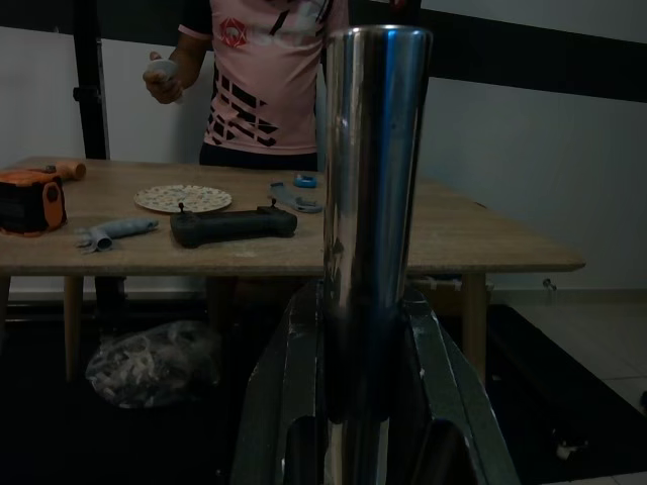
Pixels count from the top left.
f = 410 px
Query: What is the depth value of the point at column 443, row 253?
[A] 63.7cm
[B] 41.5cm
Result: A
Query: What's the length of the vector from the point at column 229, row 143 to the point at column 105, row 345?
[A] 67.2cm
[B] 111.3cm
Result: A
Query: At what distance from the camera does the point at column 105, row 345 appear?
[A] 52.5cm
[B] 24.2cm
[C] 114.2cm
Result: C
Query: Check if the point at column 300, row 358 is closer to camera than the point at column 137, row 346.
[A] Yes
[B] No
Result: A
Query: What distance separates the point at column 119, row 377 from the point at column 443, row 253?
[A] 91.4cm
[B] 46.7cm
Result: A
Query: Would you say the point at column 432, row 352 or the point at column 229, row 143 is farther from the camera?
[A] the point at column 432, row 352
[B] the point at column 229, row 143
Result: B
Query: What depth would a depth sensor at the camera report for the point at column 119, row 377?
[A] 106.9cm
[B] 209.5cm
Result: A
